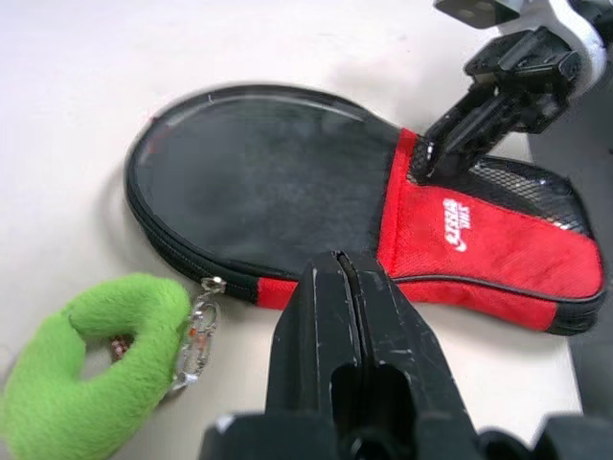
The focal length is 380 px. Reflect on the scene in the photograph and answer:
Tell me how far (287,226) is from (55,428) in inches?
4.88

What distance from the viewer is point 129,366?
0.442 feet

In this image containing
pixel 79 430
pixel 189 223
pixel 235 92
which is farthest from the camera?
pixel 235 92

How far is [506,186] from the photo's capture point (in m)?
0.230

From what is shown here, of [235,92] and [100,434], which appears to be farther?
[235,92]

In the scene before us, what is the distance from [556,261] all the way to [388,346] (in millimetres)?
178

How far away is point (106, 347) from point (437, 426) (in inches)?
5.89

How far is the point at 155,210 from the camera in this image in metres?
0.192

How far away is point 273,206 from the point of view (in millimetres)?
205

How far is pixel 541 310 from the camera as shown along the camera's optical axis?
0.588 ft

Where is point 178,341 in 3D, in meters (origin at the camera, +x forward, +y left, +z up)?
(0.145, 0.050, -0.043)

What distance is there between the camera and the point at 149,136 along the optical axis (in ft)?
0.740

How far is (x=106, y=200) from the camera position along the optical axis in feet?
0.719

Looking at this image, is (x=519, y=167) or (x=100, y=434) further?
(x=519, y=167)

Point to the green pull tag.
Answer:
(97, 375)

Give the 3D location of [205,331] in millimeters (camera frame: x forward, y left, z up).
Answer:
(158, 42, -42)

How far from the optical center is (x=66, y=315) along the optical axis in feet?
0.496

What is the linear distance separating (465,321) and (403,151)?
11.1 cm
